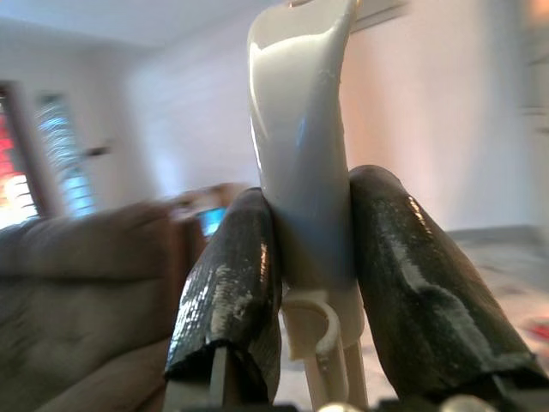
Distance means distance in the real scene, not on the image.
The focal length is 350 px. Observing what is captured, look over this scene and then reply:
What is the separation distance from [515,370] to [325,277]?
0.042m

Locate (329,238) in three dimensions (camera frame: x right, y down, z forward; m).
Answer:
(0.012, 0.008, 0.079)

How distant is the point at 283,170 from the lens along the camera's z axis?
0.252 feet

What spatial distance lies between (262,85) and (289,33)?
13 mm

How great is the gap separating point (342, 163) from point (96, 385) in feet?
3.317

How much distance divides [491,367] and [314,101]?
0.217 ft

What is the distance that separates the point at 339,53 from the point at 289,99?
0.047 ft

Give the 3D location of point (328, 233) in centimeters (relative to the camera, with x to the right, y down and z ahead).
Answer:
(1.2, 0.7, 7.8)

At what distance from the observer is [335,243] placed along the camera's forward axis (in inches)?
3.12

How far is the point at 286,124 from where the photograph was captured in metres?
0.075

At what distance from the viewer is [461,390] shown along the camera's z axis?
0.076m

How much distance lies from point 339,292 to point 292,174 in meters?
0.030

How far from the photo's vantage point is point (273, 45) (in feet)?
0.251

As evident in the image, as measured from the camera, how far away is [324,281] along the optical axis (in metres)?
0.082

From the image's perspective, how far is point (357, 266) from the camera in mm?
78

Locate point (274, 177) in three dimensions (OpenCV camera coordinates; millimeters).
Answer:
(0, -6, 78)

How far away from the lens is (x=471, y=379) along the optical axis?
0.244ft

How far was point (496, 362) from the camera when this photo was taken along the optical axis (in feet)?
0.238
